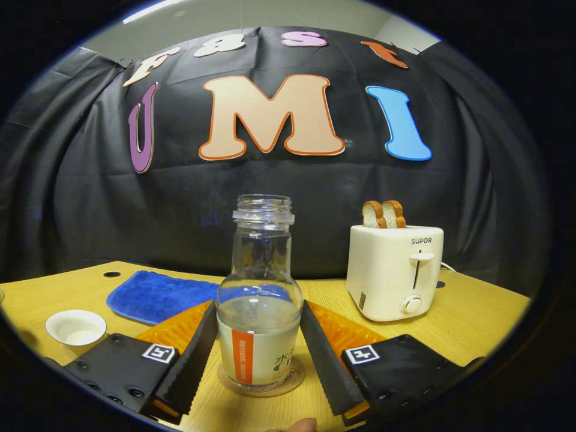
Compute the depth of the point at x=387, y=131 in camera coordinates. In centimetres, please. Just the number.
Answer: 40.5
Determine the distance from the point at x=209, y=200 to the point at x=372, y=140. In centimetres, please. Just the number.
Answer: 47.2
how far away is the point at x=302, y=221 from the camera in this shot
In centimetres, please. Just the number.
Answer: 43.4
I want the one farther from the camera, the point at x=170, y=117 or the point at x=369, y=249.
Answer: point at x=170, y=117
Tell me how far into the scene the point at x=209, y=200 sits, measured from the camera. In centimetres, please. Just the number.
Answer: 42.1
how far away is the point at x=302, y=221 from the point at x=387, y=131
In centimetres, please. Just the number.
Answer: 40.6
